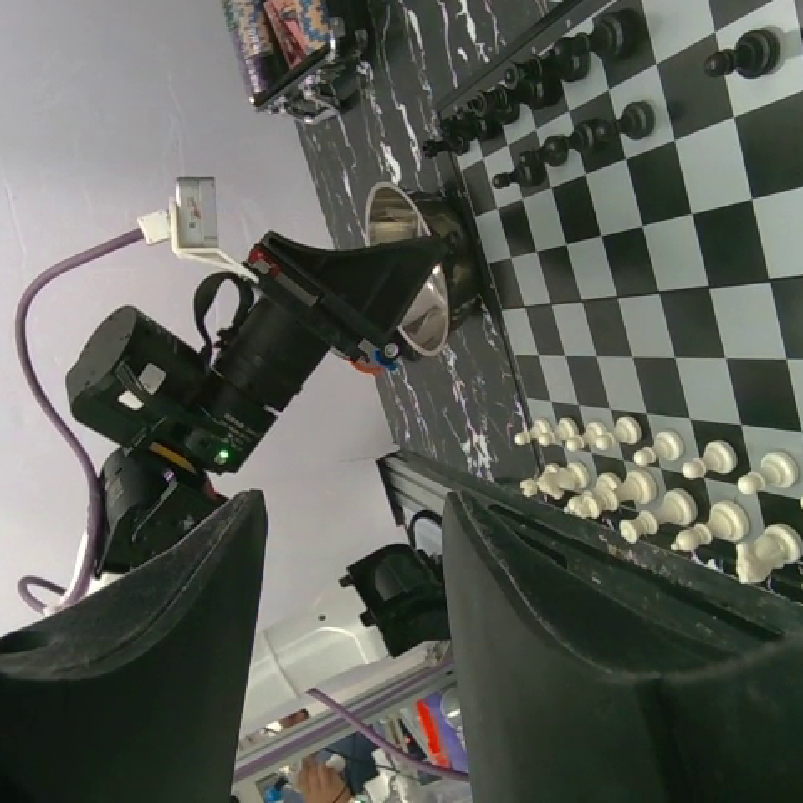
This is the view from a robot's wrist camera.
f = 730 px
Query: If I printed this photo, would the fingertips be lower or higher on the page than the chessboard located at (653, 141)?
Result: Lower.
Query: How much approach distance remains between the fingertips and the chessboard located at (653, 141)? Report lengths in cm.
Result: About 21.0 cm.
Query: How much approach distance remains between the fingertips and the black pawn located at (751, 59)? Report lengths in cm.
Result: About 17.5 cm.
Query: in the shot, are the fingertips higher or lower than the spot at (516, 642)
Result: Higher.
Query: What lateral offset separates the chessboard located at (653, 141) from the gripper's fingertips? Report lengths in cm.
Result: Right: 12.8 cm.
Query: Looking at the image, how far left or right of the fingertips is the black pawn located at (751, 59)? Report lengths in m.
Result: Right: 0.138 m.
